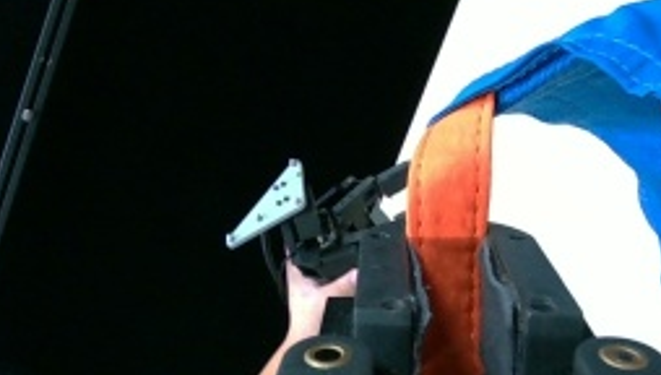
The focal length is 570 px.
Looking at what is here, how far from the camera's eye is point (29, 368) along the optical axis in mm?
1239

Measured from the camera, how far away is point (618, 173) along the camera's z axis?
0.398 meters

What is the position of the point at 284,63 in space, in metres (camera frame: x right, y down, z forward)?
(-0.090, -0.258, 1.233)

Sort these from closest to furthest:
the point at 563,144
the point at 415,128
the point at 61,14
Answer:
the point at 563,144, the point at 415,128, the point at 61,14

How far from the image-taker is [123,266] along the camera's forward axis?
124.2cm

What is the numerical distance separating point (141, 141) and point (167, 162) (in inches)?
2.52

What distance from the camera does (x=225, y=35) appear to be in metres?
1.183

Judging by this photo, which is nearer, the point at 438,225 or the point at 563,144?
the point at 438,225

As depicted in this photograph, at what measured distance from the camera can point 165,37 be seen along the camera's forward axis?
3.769ft

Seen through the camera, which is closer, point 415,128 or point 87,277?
point 415,128

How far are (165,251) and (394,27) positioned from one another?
705mm

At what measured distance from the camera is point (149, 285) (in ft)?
4.176

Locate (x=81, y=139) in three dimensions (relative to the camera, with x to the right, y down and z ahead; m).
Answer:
(-0.469, -0.089, 1.148)

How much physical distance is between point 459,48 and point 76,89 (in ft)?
2.552

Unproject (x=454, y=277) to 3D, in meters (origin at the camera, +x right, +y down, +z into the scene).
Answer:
(0.023, 0.017, 0.103)

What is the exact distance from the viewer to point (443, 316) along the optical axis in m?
0.103

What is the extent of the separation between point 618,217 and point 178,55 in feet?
3.168

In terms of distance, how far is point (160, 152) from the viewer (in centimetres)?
120.2

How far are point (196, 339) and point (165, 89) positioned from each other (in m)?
0.575

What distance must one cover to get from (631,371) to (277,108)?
3.976 feet

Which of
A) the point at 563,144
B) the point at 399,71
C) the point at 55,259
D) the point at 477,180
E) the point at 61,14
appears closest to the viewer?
the point at 477,180

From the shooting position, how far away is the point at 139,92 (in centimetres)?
115.9

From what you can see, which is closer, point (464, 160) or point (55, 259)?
point (464, 160)
